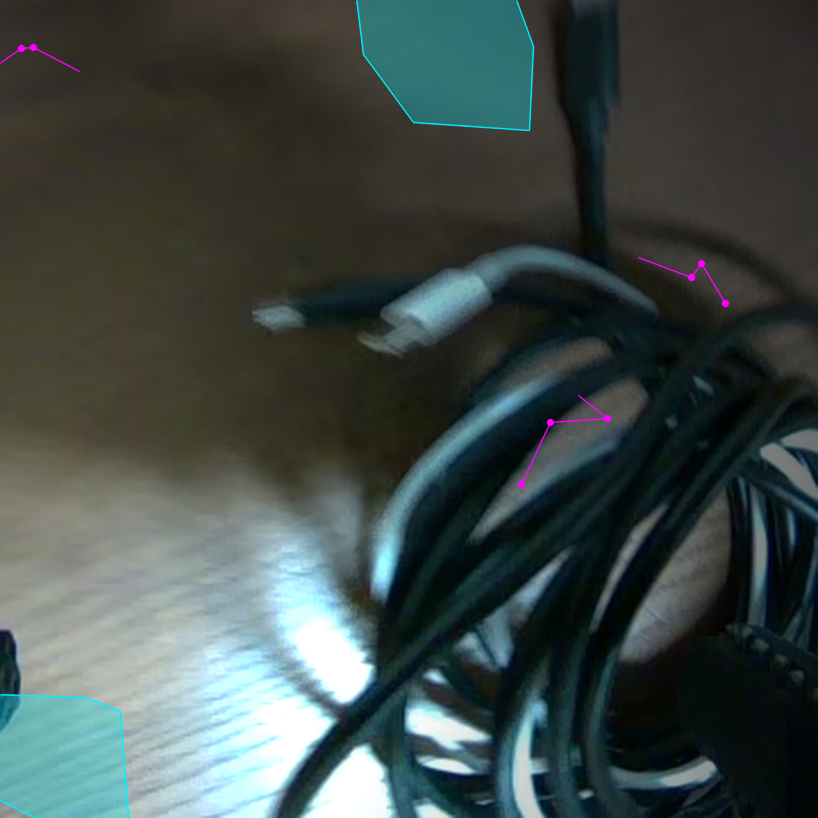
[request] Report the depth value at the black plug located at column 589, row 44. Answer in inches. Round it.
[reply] 6
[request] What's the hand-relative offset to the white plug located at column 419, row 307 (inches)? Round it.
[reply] 1 right, then 1 up, then 3 forward
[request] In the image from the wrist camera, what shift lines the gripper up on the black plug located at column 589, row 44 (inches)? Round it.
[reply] 2 right, then 3 up
